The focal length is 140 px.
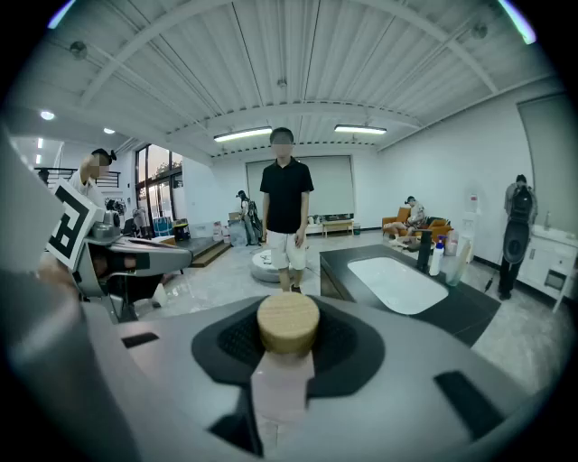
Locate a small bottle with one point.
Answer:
[436, 261]

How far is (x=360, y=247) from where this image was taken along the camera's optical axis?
2.698ft

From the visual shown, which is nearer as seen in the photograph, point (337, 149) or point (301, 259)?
point (301, 259)

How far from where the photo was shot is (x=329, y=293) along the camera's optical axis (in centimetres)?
69.6

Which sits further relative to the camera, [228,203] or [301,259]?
[228,203]

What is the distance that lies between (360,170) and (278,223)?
3.704 m

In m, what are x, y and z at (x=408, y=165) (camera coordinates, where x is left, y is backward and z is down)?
(-2.875, -2.499, -1.533)

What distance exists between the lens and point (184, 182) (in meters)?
3.831

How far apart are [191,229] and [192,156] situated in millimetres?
2392

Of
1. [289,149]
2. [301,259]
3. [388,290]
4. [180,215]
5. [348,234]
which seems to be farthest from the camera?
[180,215]

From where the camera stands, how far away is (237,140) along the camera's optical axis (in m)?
2.871

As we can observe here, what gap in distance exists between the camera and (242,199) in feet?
10.914

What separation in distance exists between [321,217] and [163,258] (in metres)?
4.025

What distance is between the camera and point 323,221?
3969 millimetres

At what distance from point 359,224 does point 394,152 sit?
2.303m

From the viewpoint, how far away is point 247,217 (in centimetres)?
343.4

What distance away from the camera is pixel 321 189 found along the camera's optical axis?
3929mm

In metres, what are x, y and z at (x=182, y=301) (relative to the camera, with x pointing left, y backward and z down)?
(1.355, -1.339, 0.928)
